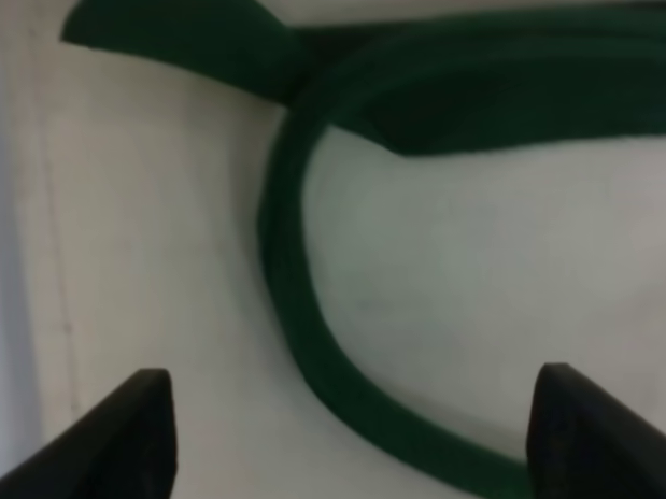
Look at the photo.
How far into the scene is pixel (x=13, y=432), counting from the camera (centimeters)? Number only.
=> 24.2
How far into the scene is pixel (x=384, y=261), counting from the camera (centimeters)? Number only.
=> 22.2
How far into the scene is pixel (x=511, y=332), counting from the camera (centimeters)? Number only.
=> 22.8
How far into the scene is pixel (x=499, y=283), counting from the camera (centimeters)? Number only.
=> 22.4
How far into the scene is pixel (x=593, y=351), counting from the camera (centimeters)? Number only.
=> 23.0
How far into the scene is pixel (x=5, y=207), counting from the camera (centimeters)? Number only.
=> 22.5
